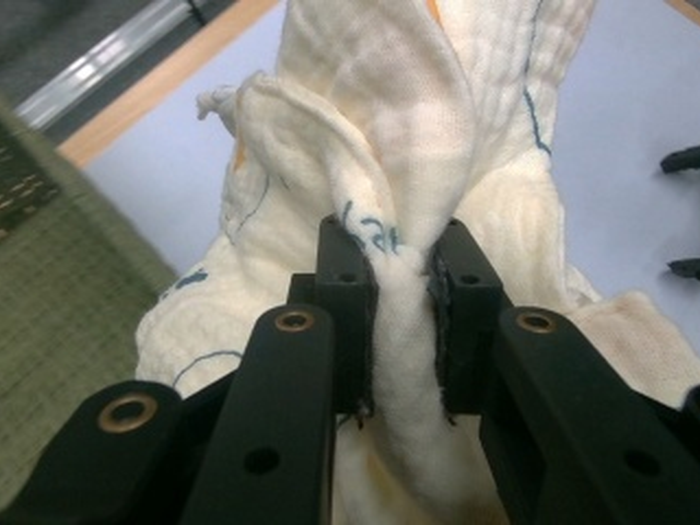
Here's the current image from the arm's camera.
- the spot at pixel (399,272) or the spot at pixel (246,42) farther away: The spot at pixel (246,42)
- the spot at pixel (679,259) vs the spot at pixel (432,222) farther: The spot at pixel (679,259)
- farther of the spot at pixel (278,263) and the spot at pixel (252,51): The spot at pixel (252,51)
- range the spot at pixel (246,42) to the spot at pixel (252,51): 1.1 cm
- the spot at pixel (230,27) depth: 44.1 cm
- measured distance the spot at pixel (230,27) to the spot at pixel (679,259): 44.4 cm
